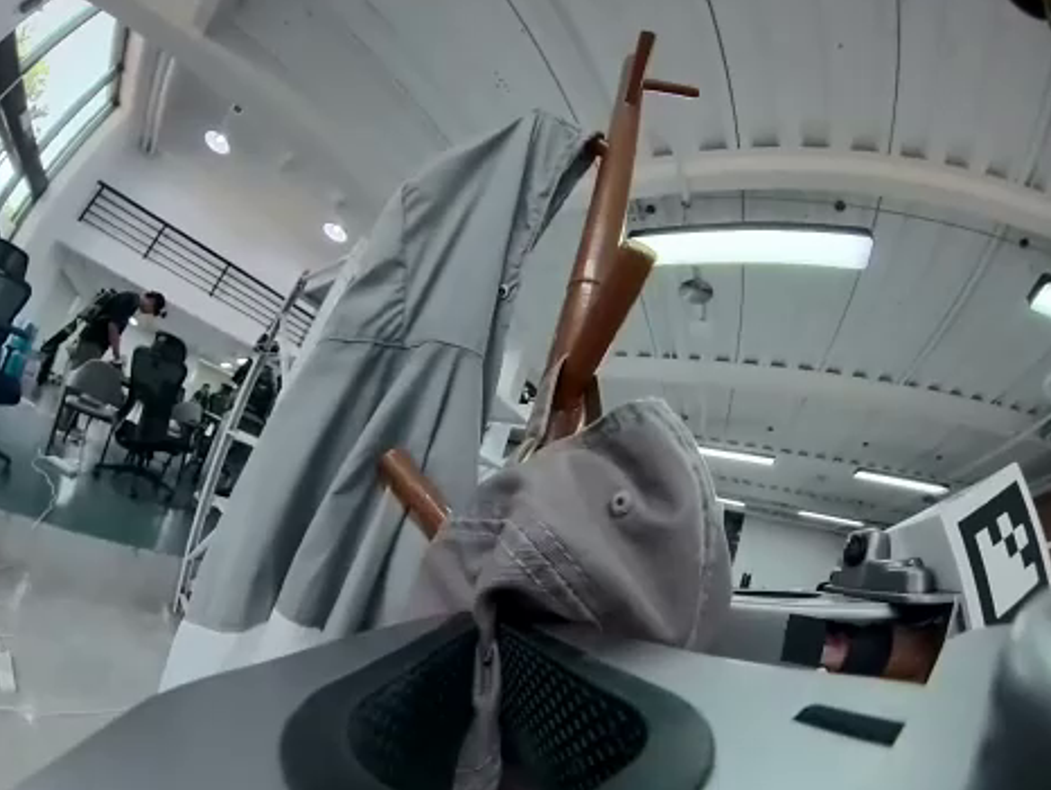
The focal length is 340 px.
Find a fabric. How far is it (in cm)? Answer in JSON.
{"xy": [310, 542], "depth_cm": 17.3}
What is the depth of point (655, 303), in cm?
236.4
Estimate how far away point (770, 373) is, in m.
2.455
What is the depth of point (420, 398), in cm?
20.6
